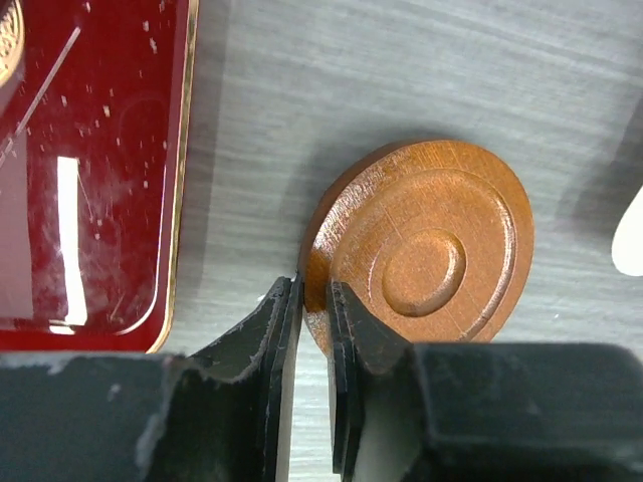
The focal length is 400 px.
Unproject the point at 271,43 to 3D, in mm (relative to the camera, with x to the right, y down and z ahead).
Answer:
(-18, -73, 143)

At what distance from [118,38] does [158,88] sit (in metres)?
0.019

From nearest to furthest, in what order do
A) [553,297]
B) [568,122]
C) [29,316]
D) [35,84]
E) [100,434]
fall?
[100,434]
[35,84]
[29,316]
[568,122]
[553,297]

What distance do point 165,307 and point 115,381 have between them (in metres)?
0.122

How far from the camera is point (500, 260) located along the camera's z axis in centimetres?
17.0

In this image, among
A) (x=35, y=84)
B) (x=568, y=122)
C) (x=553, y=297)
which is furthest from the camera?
(x=553, y=297)

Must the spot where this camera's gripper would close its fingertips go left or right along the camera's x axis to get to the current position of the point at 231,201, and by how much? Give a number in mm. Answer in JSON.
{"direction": "left", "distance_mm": 33}

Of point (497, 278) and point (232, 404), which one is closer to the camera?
point (232, 404)

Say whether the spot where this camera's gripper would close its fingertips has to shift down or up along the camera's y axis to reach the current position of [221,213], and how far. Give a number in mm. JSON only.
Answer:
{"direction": "up", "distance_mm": 30}

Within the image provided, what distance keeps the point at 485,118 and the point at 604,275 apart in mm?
112

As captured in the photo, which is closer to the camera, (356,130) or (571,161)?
(356,130)

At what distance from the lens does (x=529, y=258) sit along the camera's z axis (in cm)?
17.2

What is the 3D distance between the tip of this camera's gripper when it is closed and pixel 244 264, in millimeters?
35

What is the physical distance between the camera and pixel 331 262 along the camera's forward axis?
0.492 ft

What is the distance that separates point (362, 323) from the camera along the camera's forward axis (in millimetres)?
98

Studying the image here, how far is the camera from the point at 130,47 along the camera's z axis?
0.132m

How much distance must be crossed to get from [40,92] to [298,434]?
0.182 metres

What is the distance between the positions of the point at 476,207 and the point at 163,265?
127 millimetres

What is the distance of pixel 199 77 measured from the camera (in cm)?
14.2

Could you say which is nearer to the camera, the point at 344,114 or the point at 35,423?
the point at 35,423

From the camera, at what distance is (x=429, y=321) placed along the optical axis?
6.71 inches

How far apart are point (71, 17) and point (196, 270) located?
0.318 ft

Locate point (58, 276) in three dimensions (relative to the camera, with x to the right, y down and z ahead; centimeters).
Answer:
(-10.2, 1.3, 15.1)

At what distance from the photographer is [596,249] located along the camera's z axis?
198 mm

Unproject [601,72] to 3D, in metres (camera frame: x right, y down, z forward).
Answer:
(0.121, -0.074, 0.169)

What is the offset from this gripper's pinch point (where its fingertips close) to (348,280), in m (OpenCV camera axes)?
(0.013, -0.004, 0.005)

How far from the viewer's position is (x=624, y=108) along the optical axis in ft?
0.580
